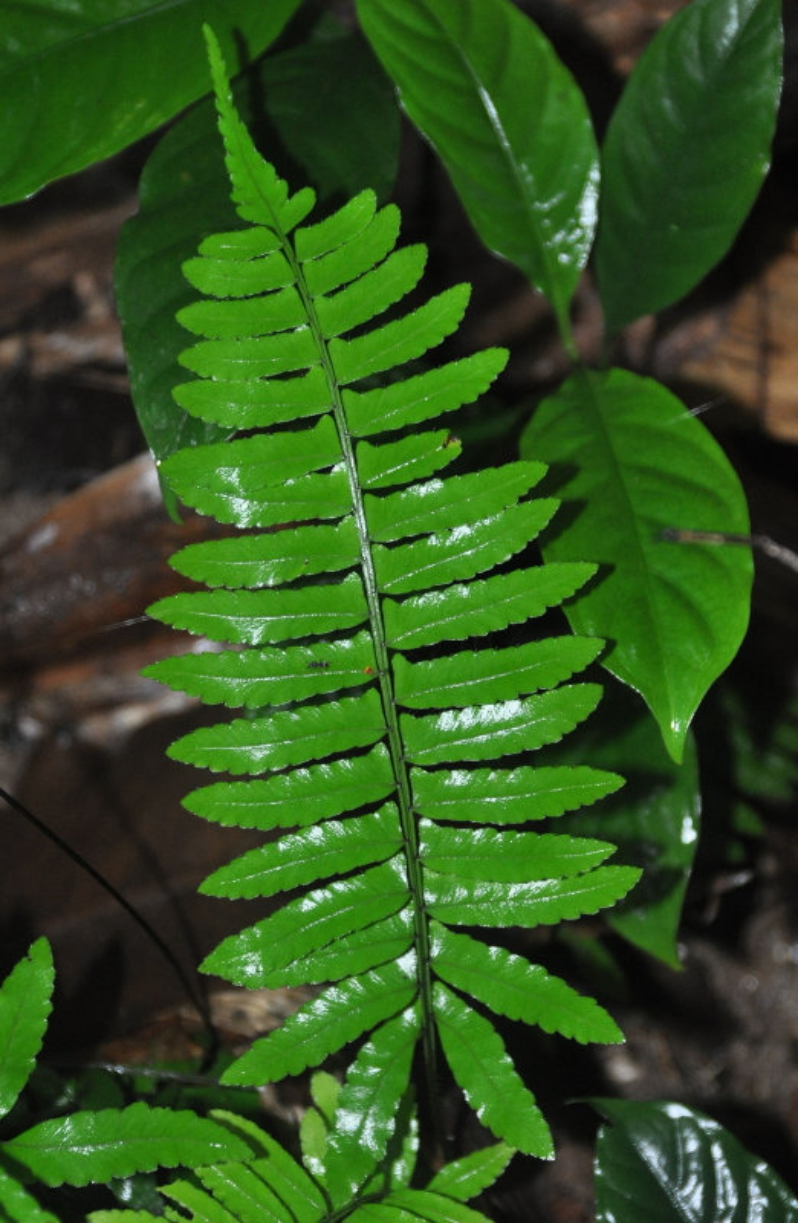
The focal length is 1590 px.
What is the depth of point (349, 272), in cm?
36.3
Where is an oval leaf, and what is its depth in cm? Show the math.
Position in the image: (632, 529)
Edge pixels: (601, 373), (681, 755)
Size in pixels = sqrt((681 - 601)^2 + (755 - 373)^2) = 390 px
True size ≈ 9.7 cm
Distance from the camera = focal length * true size / size in pixels = 1590 * 9.7 / 390 = 39.5 cm
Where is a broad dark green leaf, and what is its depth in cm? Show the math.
Position in the image: (193, 197)
Edge pixels: (133, 399), (353, 37)
Size in pixels = sqrt((353 - 133)^2 + (399 - 37)^2) = 424 px
True size ≈ 11.6 cm
Distance from the camera = focal length * true size / size in pixels = 1590 * 11.6 / 424 = 43.5 cm
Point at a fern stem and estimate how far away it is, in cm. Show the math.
Position in the image: (386, 707)
Edge pixels: (275, 223), (434, 1122)
Size in pixels = sqrt((434 - 275)^2 + (1122 - 223)^2) = 913 px
True size ≈ 21.6 cm
Distance from the camera = focal length * true size / size in pixels = 1590 * 21.6 / 913 = 37.6 cm
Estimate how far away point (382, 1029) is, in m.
0.376
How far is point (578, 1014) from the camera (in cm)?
35.8
